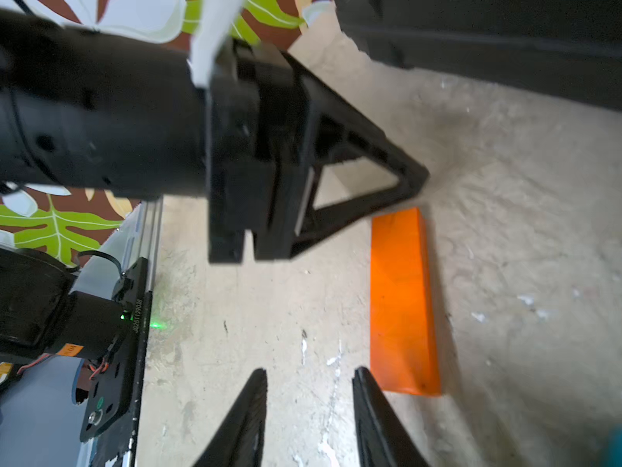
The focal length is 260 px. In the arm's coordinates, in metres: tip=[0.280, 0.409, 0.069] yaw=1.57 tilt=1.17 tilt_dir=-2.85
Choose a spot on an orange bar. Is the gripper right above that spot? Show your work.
Orange bar: at (404, 365)
Spot straight below the gripper: (372, 399)
Gap right in the image ≈ 0.024 m
Gap up in the image ≈ 0.010 m
Image right, in the arm's axes = (cos(yaw), sin(yaw)) = (cos(1.57), sin(1.57)) = (0.001, 1.000)
Image up, in the arm's axes = (-sin(yaw), cos(yaw)) = (-1.000, 0.001)
Move = gap right × image right + gap up × image up = 0.024 × (0.001, 1.000) + 0.010 × (-1.000, 0.001) = (-0.010, 0.024) m
New position = tip + move = (0.280, 0.409) + (-0.010, 0.024) = (0.270, 0.433) m
Length of the move = √((-0.010)² + 0.024²) = 0.026 m
Lined up (within 0.02 m)? 0.026 ≥ 0.02, so no
